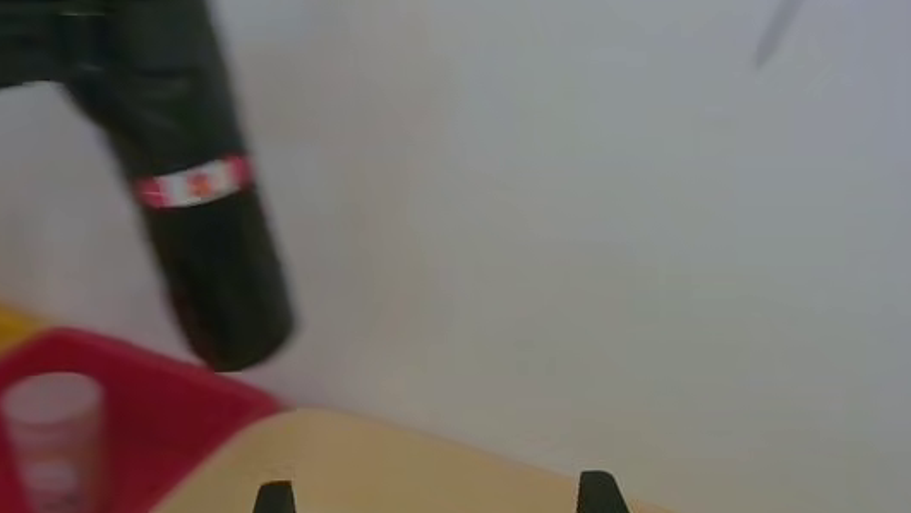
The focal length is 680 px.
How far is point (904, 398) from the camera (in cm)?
30.5
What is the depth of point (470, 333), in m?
0.373
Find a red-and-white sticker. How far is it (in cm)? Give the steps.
Position in the image: (222, 177)
Opposite edges: (141, 200), (250, 170)
Apparent size = √((250 − 141)² + (200 − 170)²) = 113 px
True size ≈ 3.6 cm
Distance from the camera = focal length × true size ÷ apparent size = 680 × 3.6 ÷ 113 = 21.7 cm
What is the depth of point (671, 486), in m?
0.364
